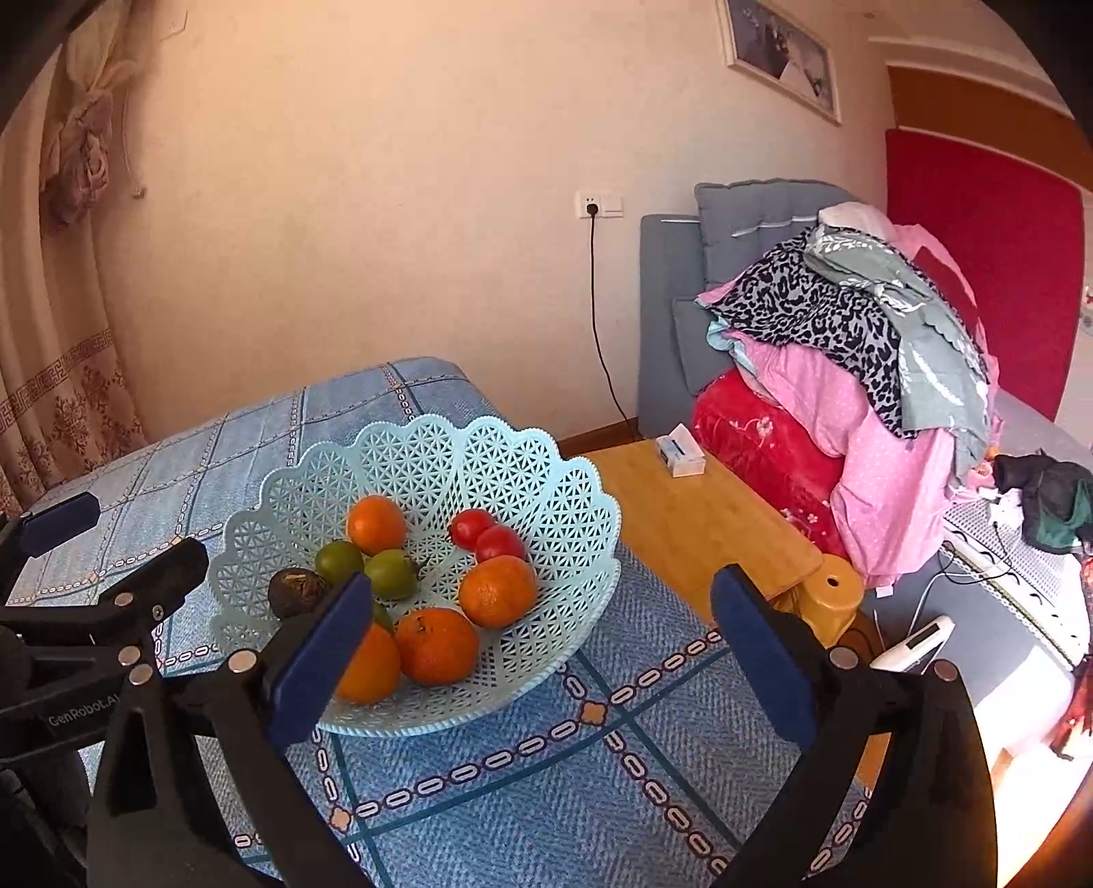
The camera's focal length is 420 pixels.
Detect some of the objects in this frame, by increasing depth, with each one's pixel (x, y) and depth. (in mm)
1. orange fruit: [371, 675], 143 mm
2. orange fruit: [436, 645], 161 mm
3. dark brown fruit: [292, 591], 177 mm
4. orange fruit: [497, 591], 184 mm
5. green lime: [391, 573], 206 mm
6. green lime: [337, 560], 212 mm
7. red tomato: [497, 540], 225 mm
8. orange fruit: [375, 524], 232 mm
9. red tomato: [464, 529], 242 mm
10. light blue plastic basket: [434, 470], 286 mm
11. yellow plastic stool: [828, 600], 790 mm
12. small wooden table: [684, 530], 880 mm
13. blue-gray pillow: [740, 222], 1158 mm
14. blue-gray pillow: [701, 364], 1314 mm

